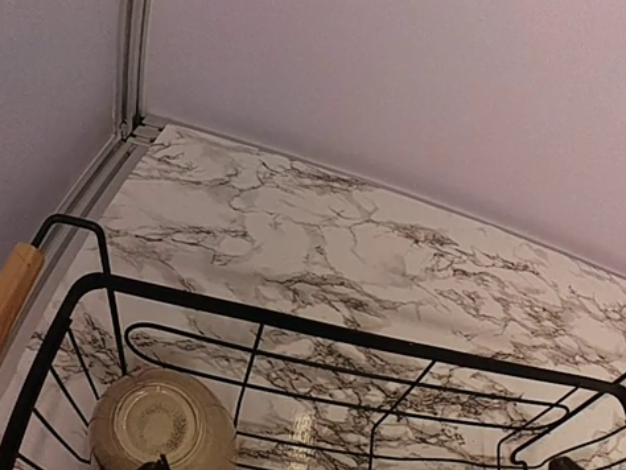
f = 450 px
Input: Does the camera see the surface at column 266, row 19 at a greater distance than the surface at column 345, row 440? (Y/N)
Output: Y
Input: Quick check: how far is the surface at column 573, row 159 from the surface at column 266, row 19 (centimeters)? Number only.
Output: 46.0
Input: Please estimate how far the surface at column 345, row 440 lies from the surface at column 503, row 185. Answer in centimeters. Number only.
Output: 43.5
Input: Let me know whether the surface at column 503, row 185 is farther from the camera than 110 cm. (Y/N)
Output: N
